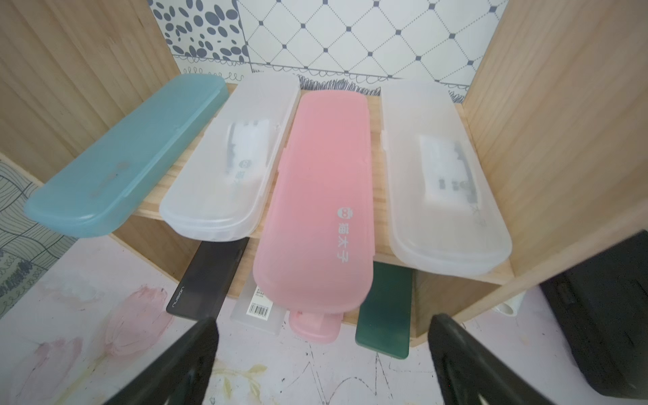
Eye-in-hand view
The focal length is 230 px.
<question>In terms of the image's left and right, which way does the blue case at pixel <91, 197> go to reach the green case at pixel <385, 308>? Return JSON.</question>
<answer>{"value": "right"}</answer>
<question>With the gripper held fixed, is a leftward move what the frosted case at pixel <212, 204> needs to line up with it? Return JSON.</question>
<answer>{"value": false}</answer>
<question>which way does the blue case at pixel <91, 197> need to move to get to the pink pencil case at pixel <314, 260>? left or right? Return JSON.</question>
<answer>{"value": "right"}</answer>
